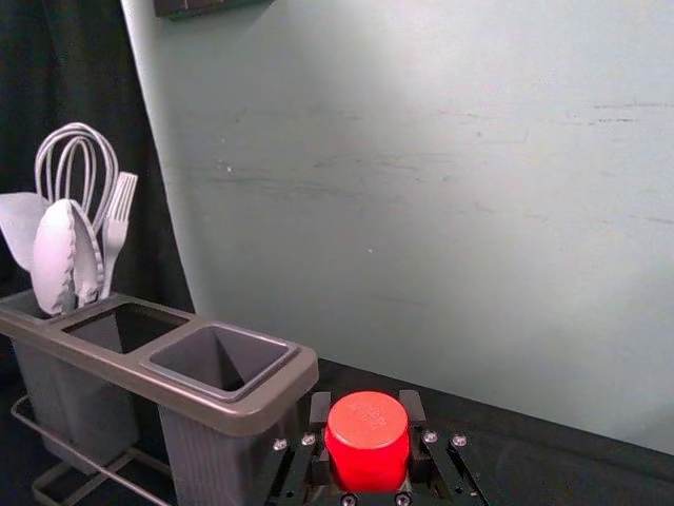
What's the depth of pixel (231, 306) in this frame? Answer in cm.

around 98 cm

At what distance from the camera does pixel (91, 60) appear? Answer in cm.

around 79 cm

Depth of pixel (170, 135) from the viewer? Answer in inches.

around 36 in

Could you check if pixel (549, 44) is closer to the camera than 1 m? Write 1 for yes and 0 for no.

1

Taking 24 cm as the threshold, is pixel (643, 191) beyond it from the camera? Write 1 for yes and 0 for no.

1

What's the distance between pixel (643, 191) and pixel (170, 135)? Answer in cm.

around 88 cm

